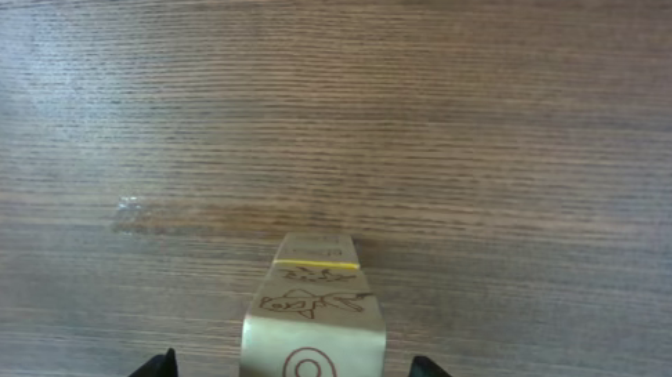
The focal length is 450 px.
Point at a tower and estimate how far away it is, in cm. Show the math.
Position in the image: (313, 363)
Endpoints: (240, 339), (385, 349)
Apparent span = √((385 − 240)² + (349 − 339)²) = 145 px
True span ≈ 3.0 cm
Depth = focal length × true span / apparent span = 450 × 3.0 / 145 = 9.3 cm
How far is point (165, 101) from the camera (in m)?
0.209
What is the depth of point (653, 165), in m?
0.195
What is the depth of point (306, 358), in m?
0.093
